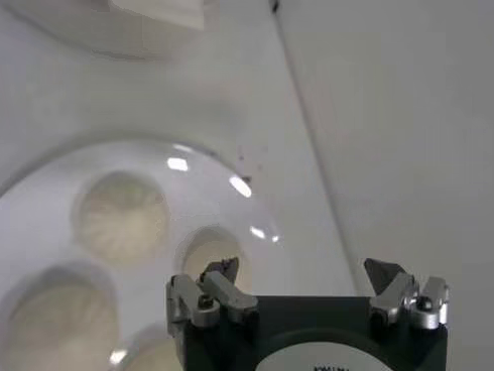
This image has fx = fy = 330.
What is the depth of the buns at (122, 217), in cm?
30.4
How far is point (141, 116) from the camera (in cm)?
37.7
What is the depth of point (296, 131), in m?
0.54
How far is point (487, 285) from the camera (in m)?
0.41
